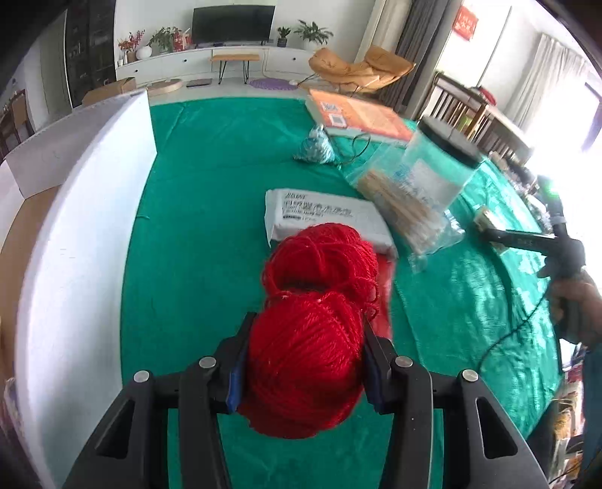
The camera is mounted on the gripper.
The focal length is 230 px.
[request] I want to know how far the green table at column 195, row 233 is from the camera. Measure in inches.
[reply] The camera is 8 in from the green table at column 195, row 233.
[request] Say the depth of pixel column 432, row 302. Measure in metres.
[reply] The camera is 0.21 m from pixel column 432, row 302.
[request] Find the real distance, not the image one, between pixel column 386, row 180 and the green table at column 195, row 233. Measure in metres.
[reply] ~0.21 m
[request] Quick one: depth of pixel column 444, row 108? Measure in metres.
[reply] I'd say 1.63 m.
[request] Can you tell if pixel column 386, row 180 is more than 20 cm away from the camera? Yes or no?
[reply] Yes
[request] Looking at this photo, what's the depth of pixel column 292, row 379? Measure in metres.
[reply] I'd estimate 0.08 m.
